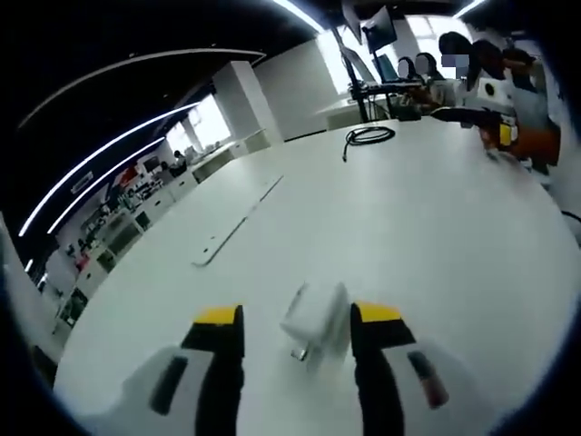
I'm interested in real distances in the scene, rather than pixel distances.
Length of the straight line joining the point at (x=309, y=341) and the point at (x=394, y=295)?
8.2 cm.
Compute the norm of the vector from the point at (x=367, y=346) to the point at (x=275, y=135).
467.4 cm.
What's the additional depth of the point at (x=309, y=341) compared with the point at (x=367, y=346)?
4.8 cm.
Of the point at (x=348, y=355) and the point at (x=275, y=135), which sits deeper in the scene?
The point at (x=275, y=135).
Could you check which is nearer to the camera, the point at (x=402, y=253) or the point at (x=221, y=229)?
The point at (x=402, y=253).
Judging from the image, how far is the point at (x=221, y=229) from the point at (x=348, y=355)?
32.2 cm.
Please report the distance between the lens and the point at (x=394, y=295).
13.7 cm.
